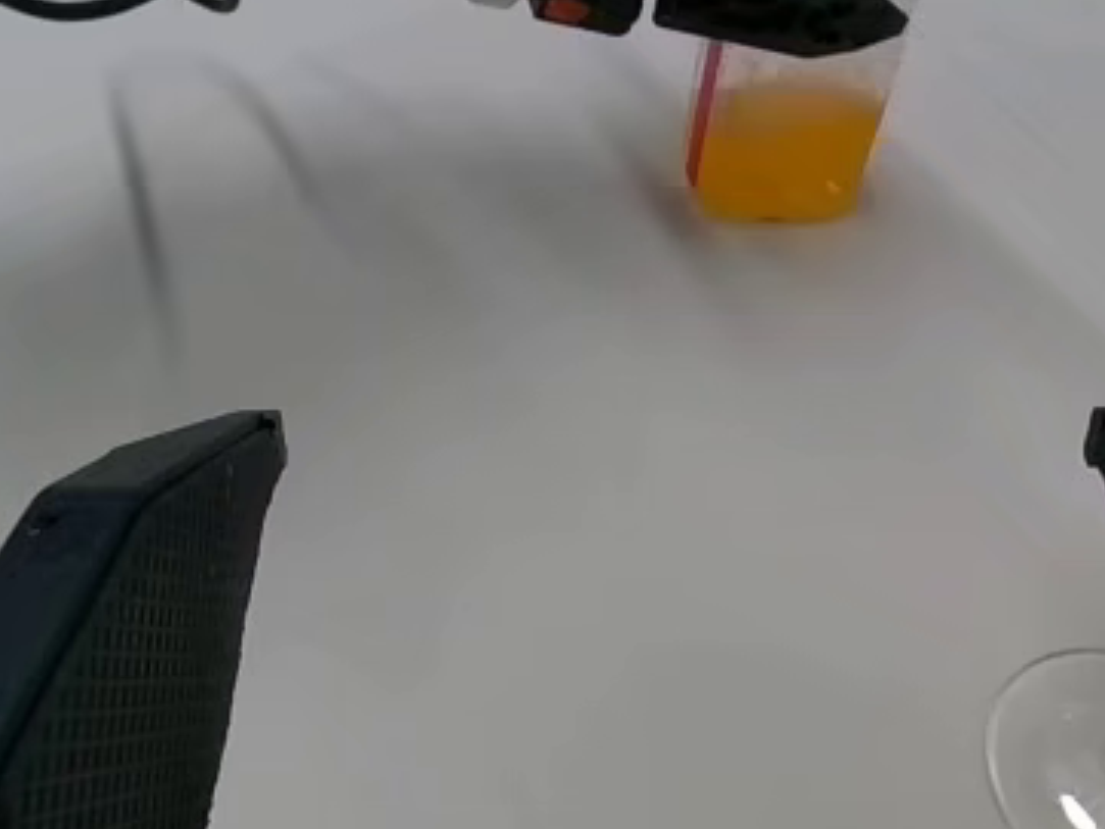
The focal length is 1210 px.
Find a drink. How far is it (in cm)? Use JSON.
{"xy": [782, 142], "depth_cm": 37.7}
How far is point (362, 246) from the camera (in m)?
0.38
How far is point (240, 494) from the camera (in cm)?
9.3
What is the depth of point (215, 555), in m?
0.09
